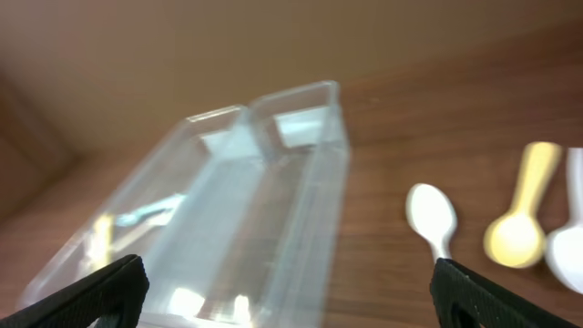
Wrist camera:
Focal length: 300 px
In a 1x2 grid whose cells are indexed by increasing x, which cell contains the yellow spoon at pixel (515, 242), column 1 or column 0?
column 1
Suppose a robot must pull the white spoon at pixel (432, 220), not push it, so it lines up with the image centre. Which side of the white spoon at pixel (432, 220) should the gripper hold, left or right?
left
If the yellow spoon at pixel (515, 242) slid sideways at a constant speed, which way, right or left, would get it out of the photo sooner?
right
